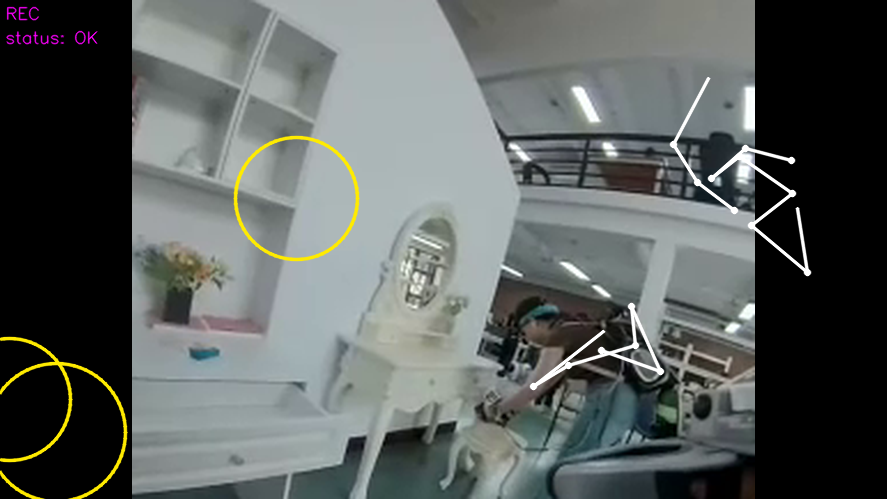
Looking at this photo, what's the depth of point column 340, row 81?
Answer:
Point column 340, row 81 appears at a camera distance of 5.3 ft.
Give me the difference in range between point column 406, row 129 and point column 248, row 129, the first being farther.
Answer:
Compared with point column 248, row 129, point column 406, row 129 is farther from the lens by 2.2 ft.
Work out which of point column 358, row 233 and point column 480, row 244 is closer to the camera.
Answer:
Comparing point column 358, row 233 and point column 480, row 244, the smaller distance from the camera belongs to point column 358, row 233.
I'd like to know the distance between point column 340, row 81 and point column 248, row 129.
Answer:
As the crow flies, point column 340, row 81 to point column 248, row 129 is 1.7 ft.
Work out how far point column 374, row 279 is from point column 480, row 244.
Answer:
Point column 374, row 279 and point column 480, row 244 sit about 3.3 ft from each other.
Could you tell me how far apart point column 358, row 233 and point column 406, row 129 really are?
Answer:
Measured in 3D, the distance from point column 358, row 233 to point column 406, row 129 is 2.2 ft.
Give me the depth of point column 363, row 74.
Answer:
The range from the camera to point column 363, row 74 is 5.6 ft.
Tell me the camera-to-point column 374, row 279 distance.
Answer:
Relative to the camera, point column 374, row 279 sits at a depth of 6.2 ft.
